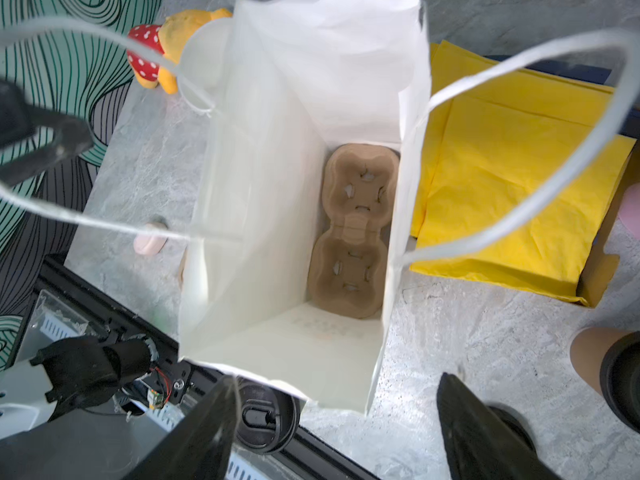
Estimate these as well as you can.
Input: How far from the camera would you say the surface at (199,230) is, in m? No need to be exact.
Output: Maybe 0.17 m.
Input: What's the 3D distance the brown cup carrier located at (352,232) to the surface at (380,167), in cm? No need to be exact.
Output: About 9 cm apart.
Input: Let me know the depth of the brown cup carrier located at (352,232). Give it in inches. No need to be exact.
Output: It's roughly 15 in from the lens.
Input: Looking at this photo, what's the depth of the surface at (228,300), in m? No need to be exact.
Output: Close to 0.20 m.
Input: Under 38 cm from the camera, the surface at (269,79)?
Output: yes
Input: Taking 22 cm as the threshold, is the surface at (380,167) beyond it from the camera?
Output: yes
